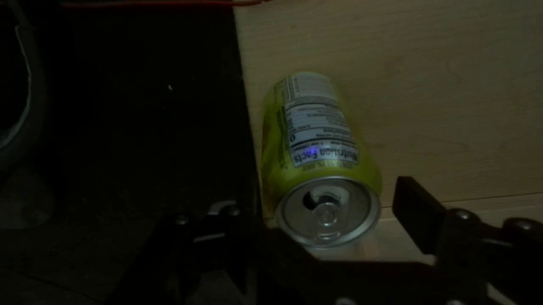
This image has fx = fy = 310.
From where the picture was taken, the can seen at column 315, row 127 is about seventeen centimetres away.
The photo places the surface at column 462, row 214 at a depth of twelve centimetres.
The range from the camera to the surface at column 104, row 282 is thirty-eight centimetres.
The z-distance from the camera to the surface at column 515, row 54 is twenty-three centimetres.
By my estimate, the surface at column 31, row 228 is thirty-four centimetres from the camera.
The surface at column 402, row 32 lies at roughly twenty-two centimetres from the camera.
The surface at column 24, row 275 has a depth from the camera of thirty-eight centimetres.
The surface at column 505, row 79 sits twenty-four centimetres from the camera.
